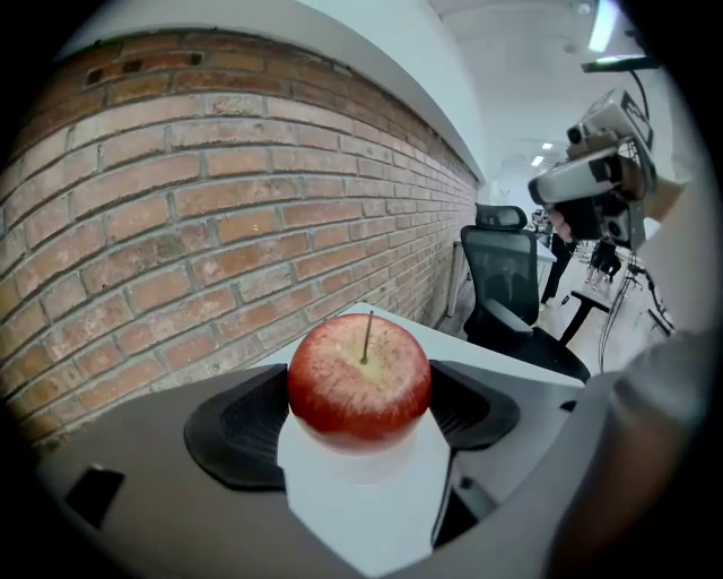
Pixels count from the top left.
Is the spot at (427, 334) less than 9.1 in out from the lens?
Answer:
No
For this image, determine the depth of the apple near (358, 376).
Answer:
About 2.4 in
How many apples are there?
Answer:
Just one
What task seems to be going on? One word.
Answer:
Grasping
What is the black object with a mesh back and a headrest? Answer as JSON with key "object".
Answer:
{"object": "office chair"}
